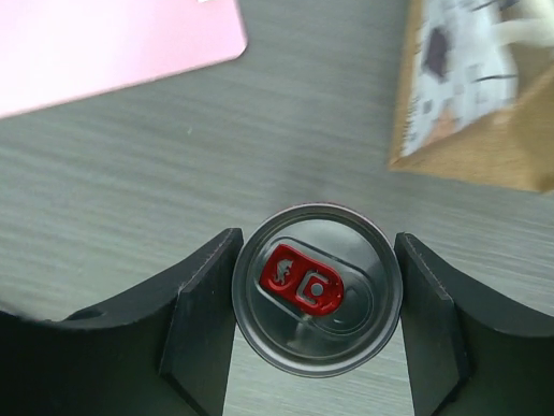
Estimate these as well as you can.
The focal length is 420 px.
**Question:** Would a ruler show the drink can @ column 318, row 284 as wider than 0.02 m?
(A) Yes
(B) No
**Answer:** A

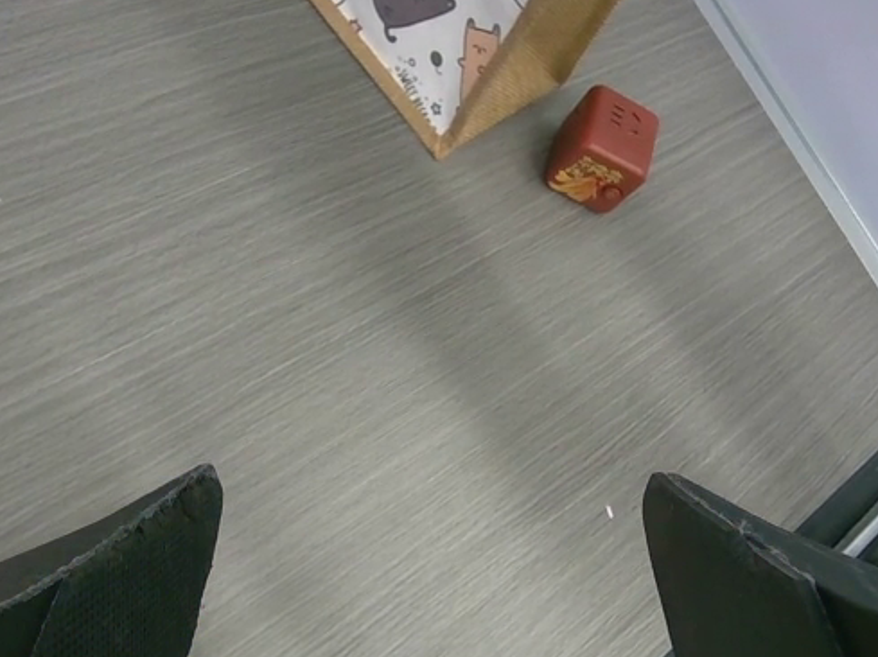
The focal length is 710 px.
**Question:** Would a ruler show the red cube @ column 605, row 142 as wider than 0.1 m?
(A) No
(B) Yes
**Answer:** A

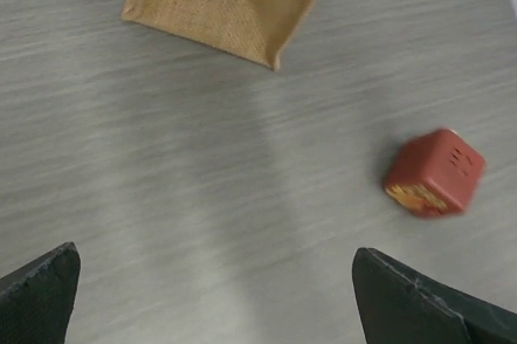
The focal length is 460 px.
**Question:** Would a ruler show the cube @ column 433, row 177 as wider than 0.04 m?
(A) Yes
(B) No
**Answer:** A

